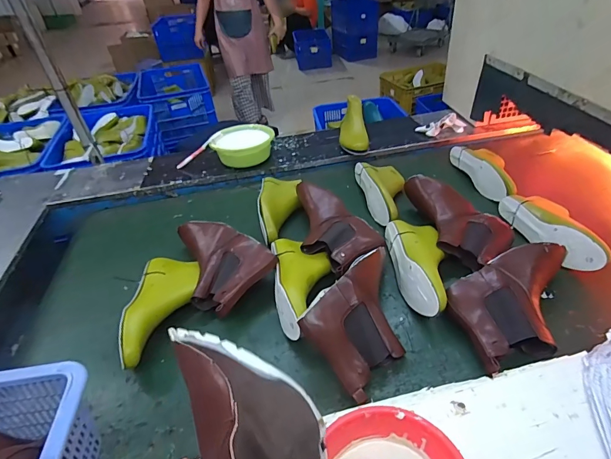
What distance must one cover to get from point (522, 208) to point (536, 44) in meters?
0.43

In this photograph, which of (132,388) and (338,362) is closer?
(338,362)

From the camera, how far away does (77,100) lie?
2199 mm

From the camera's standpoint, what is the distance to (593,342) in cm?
58.5

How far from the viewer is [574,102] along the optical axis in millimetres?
791

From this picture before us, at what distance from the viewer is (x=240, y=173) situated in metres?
1.12

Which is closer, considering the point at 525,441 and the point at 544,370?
the point at 525,441

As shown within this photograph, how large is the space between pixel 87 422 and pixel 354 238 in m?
0.54

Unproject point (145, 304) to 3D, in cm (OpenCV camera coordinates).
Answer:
(-29.0, 13.7, 69.7)

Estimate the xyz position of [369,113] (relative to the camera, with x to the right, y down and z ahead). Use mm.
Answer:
(340, -602, 1893)

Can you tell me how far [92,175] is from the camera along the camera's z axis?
1.21m

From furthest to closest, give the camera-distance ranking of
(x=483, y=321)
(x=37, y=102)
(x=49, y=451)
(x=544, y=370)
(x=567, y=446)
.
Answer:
(x=37, y=102)
(x=483, y=321)
(x=544, y=370)
(x=567, y=446)
(x=49, y=451)

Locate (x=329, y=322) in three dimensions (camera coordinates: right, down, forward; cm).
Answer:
(4.0, 14.9, 58.8)

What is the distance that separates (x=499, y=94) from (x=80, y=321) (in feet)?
4.00

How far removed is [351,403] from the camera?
0.56m

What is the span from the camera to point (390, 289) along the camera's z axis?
74.5 cm

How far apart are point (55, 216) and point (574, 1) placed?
1375 millimetres

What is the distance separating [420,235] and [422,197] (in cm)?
14.5

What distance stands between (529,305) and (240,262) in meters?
0.54

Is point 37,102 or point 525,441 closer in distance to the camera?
point 525,441

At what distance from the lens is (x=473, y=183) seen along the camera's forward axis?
99.2 cm

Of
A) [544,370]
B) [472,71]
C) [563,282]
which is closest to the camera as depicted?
[544,370]

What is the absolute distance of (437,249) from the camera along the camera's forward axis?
2.412 ft
